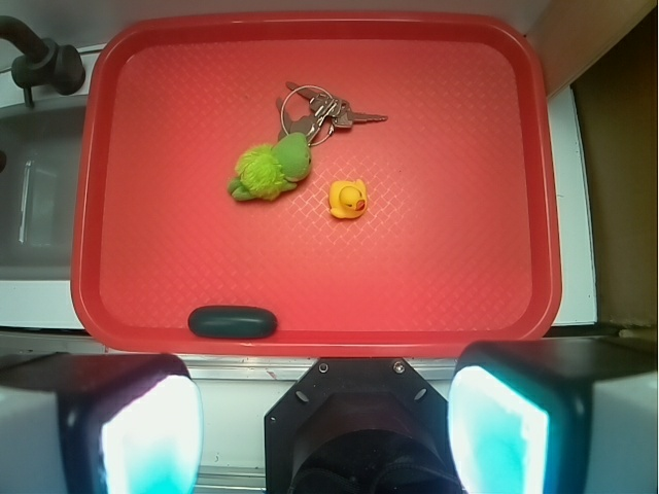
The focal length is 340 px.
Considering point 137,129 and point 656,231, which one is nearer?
point 656,231

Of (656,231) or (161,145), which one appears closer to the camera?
(656,231)

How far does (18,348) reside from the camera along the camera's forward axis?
0.296 metres

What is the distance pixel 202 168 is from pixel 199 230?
0.184 feet

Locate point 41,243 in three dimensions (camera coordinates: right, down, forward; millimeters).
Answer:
(-257, -8, 305)

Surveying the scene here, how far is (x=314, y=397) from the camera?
0.262 m

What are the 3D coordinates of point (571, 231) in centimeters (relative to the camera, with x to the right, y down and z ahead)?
(22.9, -1.8, 28.7)

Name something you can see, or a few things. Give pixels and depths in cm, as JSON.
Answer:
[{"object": "green animal", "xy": [270, 169], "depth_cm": 26.6}, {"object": "yellow duck", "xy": [347, 199], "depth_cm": 27.0}]

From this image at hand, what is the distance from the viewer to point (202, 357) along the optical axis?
286 mm

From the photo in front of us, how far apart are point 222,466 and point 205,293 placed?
0.488 ft

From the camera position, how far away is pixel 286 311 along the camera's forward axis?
0.289 m

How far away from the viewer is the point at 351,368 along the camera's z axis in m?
0.270

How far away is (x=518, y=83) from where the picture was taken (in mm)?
298

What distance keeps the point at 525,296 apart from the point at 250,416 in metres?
0.256

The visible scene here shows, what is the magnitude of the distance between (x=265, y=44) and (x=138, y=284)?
24.9 centimetres

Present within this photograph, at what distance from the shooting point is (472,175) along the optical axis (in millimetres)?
293

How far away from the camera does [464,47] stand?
30.4cm
